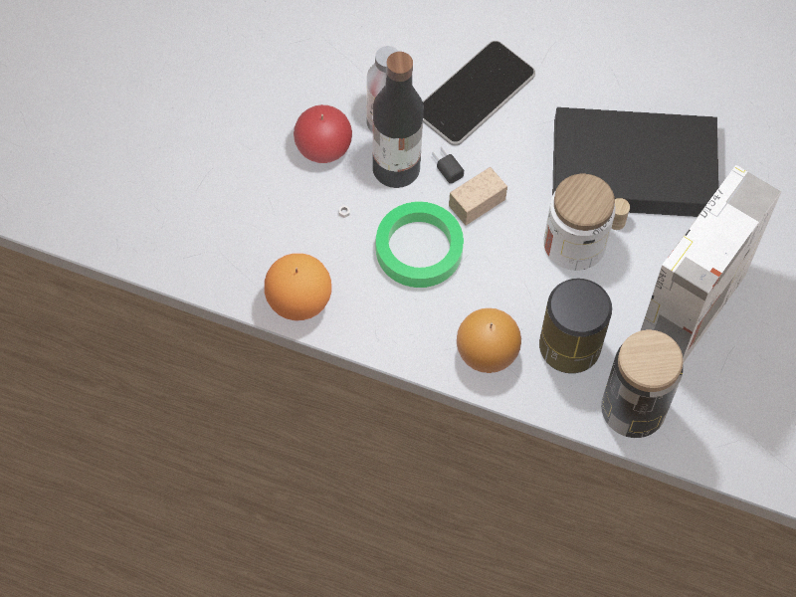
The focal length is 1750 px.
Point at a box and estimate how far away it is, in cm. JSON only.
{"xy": [641, 156], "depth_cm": 216.0}
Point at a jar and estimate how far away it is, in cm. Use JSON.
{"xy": [642, 383], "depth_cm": 190.0}
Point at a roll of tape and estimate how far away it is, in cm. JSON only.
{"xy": [426, 216], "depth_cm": 213.6}
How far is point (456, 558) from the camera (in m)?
2.759
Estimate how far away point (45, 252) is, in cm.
212.4
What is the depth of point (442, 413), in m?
2.870
